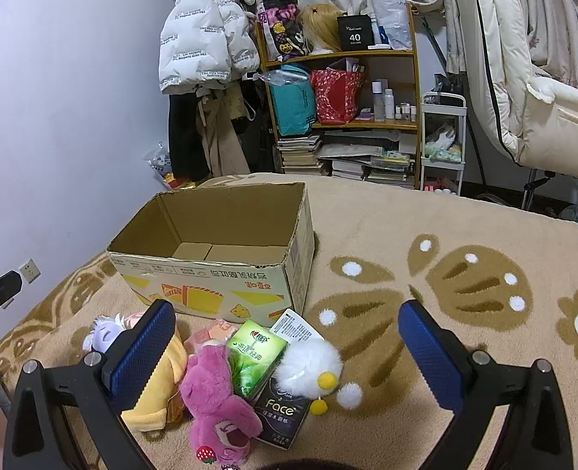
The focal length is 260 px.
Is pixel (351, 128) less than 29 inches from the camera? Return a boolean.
false

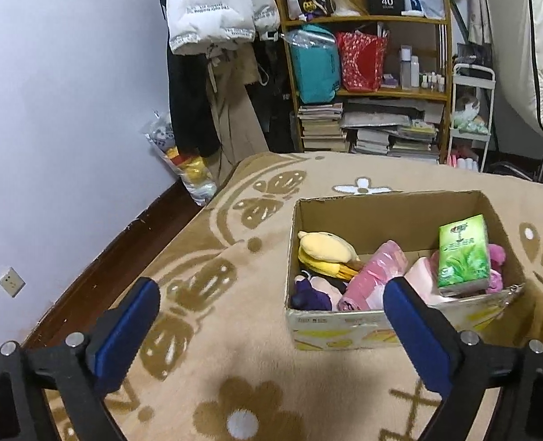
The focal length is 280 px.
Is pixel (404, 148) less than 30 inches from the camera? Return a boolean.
false

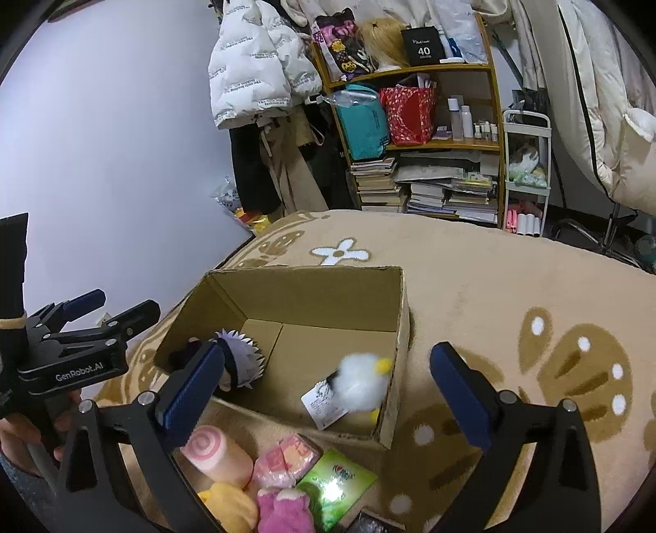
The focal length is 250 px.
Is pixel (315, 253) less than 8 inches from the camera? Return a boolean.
false

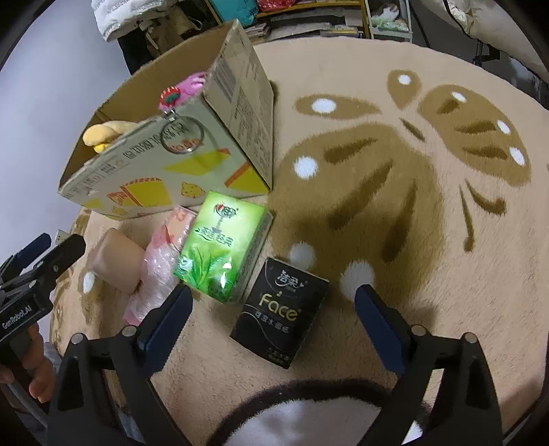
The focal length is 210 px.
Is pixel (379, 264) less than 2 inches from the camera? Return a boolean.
false

